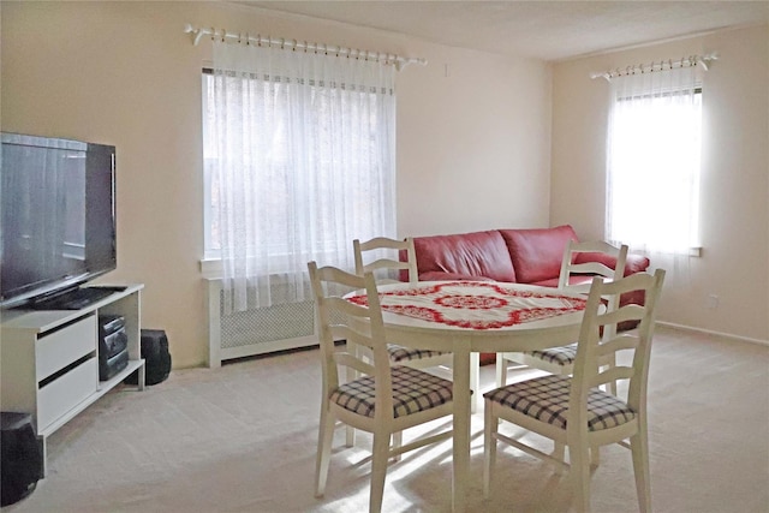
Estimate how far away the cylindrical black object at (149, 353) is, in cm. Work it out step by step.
Opposite edges: (164, 330), (145, 385)
Actual size ≈ 33.7 cm
Size in pixels = √((164 - 145)² + (385 - 330)²) = 58 px
Focal length ≈ 690 px
Distance from the camera = focal length · actual size / size in pixels = 690 · 33.7 / 58 = 400.9 cm
